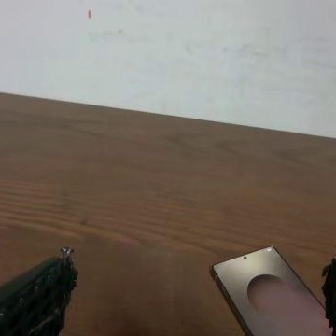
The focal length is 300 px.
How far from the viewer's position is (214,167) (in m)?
0.466

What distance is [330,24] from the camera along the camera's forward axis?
19.62 inches

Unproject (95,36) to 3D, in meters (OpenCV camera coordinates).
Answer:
(-0.128, -0.237, 0.558)

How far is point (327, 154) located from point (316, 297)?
33.4 cm

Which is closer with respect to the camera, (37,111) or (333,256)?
(333,256)

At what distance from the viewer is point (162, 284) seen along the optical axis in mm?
284

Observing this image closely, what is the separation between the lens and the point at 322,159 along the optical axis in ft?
1.707

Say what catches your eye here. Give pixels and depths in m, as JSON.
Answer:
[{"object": "white wall", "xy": [273, 64], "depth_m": 0.545}, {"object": "phone", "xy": [273, 298], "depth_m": 0.267}]

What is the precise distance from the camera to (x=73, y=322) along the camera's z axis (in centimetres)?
25.0

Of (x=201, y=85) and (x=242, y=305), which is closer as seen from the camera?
(x=242, y=305)

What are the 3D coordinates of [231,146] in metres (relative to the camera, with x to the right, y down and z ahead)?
(0.113, -0.039, 0.532)

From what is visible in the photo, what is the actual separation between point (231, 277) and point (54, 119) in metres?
0.425

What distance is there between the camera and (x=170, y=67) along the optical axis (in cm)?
57.2

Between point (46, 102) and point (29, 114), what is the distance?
6.3 cm

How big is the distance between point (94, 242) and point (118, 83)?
0.366 metres

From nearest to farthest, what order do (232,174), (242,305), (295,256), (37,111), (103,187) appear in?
1. (242,305)
2. (295,256)
3. (103,187)
4. (232,174)
5. (37,111)

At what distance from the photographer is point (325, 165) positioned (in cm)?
50.1

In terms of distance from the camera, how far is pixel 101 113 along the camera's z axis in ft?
1.965
